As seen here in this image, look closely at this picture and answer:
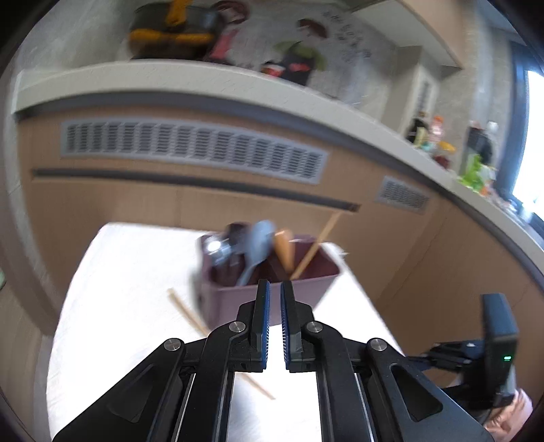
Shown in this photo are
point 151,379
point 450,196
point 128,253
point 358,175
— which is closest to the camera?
point 151,379

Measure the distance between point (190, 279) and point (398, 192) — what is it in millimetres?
588

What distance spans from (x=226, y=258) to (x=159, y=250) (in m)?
0.178

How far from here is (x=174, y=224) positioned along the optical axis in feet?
1.389

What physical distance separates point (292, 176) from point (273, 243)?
0.196m

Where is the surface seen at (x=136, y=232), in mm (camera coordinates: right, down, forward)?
(-281, 5, 366)

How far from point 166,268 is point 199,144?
0.755 ft

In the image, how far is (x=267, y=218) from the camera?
18.77 inches

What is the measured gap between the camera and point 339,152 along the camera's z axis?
426 millimetres

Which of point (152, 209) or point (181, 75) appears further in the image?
point (152, 209)

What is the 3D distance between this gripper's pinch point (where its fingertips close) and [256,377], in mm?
176

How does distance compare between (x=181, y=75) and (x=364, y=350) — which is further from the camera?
(x=181, y=75)

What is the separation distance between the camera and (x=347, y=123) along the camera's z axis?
14.39 inches

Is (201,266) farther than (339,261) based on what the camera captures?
No

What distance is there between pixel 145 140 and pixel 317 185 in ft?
1.226

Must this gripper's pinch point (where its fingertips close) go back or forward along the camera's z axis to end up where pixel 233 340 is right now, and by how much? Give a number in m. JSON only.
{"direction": "back", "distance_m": 0.062}

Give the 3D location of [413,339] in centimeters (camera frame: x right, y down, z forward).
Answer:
(59.8, 46.5, 64.5)

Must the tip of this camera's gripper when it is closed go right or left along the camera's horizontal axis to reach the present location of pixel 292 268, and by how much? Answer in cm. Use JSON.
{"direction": "right", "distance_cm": 3.2}

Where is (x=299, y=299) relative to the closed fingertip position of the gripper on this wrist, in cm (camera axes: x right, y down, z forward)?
(3.6, 5.9, 13.9)

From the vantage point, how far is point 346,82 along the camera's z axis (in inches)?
31.89

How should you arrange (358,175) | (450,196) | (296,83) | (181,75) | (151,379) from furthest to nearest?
(296,83) > (450,196) > (358,175) > (181,75) > (151,379)

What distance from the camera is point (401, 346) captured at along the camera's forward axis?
698mm

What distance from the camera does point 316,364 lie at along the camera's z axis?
0.062 metres

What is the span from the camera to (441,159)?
0.696 metres

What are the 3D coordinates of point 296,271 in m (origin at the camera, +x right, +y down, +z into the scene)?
(0.037, 0.064, 0.318)

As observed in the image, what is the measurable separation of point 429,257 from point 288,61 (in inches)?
40.43

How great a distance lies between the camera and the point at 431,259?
25.20 inches
